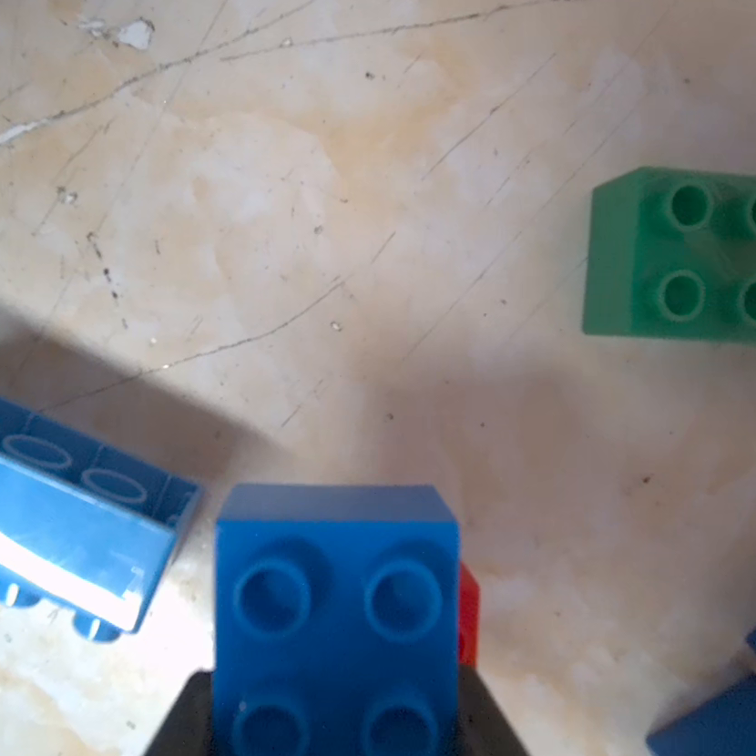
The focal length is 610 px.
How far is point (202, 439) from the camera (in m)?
0.138
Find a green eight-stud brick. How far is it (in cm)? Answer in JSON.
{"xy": [717, 255], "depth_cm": 12.5}
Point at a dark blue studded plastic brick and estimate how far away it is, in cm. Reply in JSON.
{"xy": [334, 714], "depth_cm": 7.6}
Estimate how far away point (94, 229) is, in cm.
13.4
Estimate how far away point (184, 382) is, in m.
0.137
